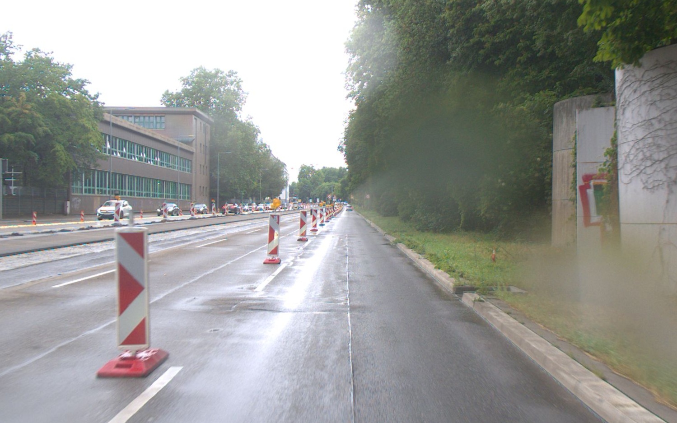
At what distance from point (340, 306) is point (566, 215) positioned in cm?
1367

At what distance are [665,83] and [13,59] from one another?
190 feet

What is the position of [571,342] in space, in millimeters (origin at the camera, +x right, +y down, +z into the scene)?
(2477, 1330, 7666)

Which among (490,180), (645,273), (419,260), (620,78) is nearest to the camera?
(645,273)

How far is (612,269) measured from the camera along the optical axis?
15.4m

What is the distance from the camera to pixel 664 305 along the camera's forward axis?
10953 millimetres

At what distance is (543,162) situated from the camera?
24387mm

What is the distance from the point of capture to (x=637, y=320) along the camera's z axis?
28.7ft

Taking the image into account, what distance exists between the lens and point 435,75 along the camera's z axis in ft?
114

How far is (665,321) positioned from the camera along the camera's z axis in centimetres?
868

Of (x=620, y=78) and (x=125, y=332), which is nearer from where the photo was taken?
(x=125, y=332)

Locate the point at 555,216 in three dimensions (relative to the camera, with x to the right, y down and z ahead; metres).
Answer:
(7.07, 0.13, 23.53)

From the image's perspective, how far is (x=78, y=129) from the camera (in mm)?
62635

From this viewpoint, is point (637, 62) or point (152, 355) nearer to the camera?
point (152, 355)

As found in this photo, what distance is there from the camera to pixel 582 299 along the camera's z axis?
11.0 meters

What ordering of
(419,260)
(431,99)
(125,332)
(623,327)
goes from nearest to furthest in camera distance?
1. (125,332)
2. (623,327)
3. (419,260)
4. (431,99)

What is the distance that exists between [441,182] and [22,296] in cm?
2273

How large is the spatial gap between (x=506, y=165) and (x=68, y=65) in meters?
55.2

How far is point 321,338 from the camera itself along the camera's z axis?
8.34 metres

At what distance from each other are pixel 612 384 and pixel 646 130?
8.73 meters

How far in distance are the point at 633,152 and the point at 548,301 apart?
4.68 metres

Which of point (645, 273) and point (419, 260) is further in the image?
point (419, 260)

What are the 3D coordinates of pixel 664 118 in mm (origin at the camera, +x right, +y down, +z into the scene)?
(5861, -1596, 12873)
